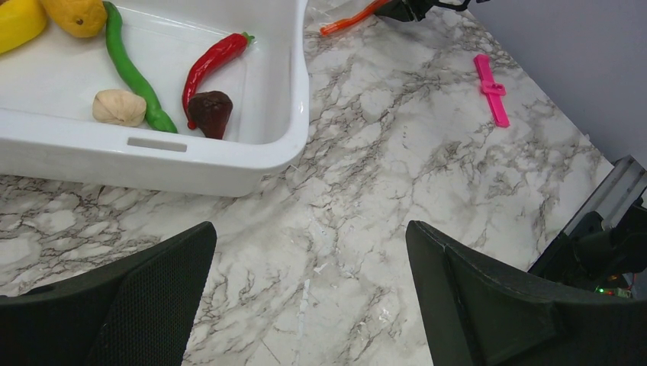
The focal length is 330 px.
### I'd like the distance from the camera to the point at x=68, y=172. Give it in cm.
29.4 centimeters from the camera.

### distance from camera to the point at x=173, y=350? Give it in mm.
Depth: 107 millimeters.

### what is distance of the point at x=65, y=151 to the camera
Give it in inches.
It's 8.5 inches away.

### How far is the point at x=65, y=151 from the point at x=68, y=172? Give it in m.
approx 0.100 meters

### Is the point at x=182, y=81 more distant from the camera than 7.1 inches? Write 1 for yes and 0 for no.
1

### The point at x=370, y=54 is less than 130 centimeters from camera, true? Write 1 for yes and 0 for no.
1

